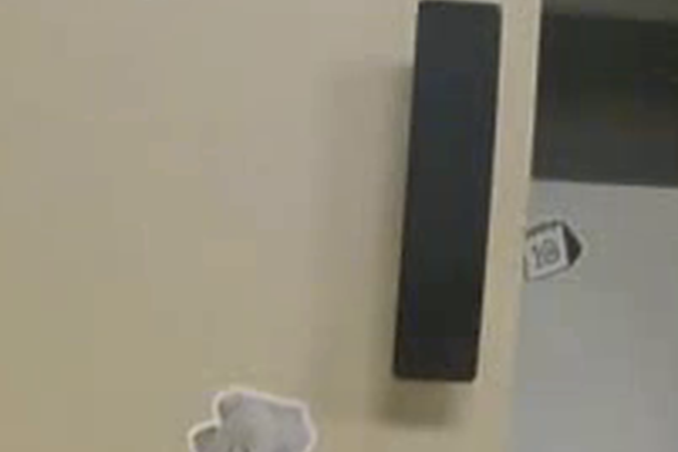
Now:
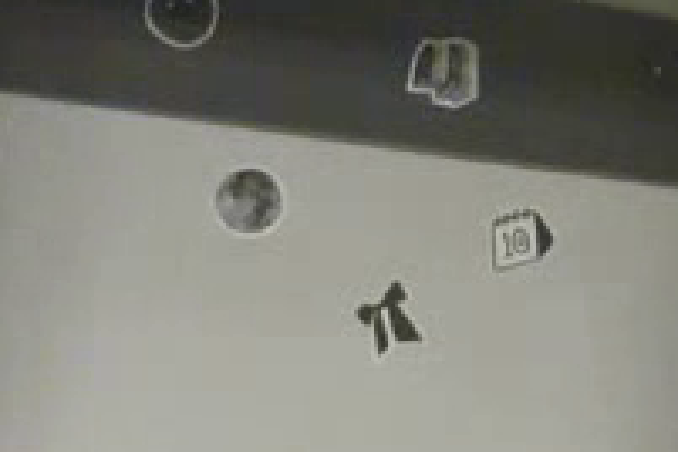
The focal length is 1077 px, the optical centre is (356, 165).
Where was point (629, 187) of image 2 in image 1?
[651, 191]
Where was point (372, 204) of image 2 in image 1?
hidden
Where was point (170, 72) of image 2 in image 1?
hidden
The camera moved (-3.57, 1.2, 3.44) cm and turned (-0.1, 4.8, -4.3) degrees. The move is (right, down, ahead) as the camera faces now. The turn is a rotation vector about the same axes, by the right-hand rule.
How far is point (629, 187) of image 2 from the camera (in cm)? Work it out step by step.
In image 1: (651, 191)
Lens distortion: too large to triangulate
Depth by eye ≈ 65.8 cm
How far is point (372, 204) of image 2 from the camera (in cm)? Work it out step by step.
In image 1: hidden, so can't triangulate
Depth by eye ≈ 62.5 cm
